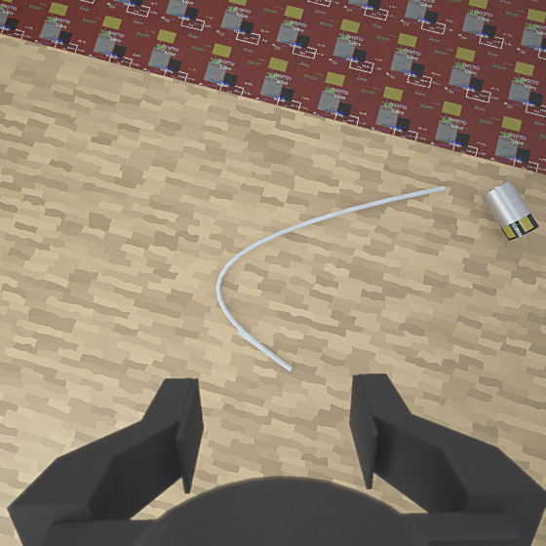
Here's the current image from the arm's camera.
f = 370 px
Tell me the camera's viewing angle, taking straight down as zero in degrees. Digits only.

6

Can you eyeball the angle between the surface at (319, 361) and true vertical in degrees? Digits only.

90

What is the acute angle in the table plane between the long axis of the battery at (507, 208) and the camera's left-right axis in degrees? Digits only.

62

